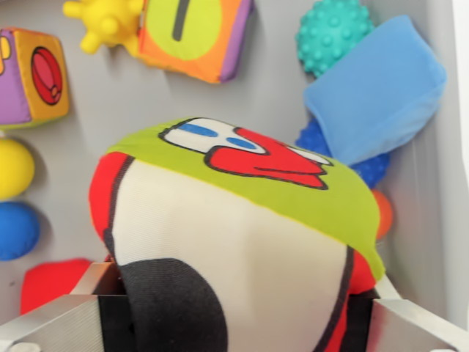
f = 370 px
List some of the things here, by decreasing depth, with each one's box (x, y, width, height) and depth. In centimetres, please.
- gray plastic bin: [0, 0, 469, 328], 38.1 cm
- smooth blue ball: [0, 202, 40, 59], 37.7 cm
- orange ball: [372, 190, 22, 49], 36.9 cm
- yellow ball: [0, 139, 35, 61], 36.4 cm
- smooth blue ball: [296, 118, 95, 71], 33.3 cm
- teal spiky ball: [296, 0, 78, 78], 31.0 cm
- blue fabric block: [304, 16, 143, 149], 27.7 cm

